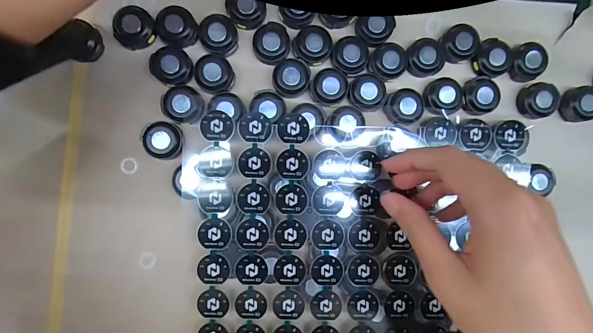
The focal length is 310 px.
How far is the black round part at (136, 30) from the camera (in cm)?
23.2
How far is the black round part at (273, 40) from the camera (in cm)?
24.1
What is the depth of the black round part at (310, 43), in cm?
24.2
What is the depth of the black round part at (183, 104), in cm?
23.6
